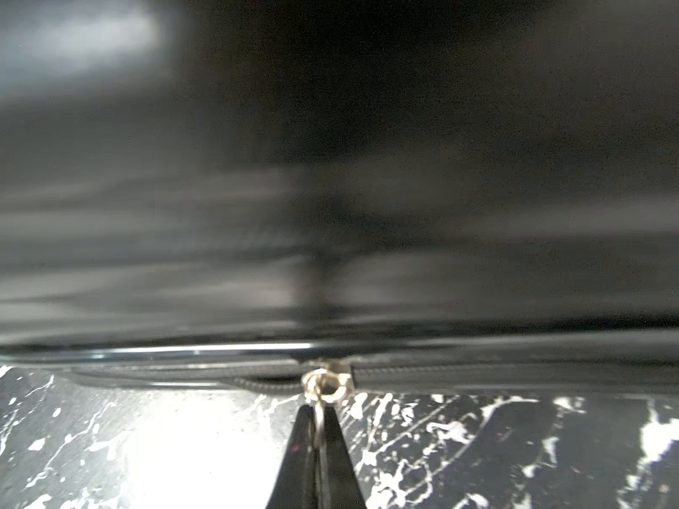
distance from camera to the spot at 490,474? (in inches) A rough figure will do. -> About 6 inches.
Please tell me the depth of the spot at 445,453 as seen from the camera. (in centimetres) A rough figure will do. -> About 16 centimetres.
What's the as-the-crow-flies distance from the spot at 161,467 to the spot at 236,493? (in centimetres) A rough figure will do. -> About 5 centimetres.
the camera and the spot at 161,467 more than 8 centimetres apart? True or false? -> True.
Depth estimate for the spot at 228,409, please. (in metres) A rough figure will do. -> About 0.18 metres.
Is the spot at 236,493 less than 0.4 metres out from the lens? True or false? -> True.
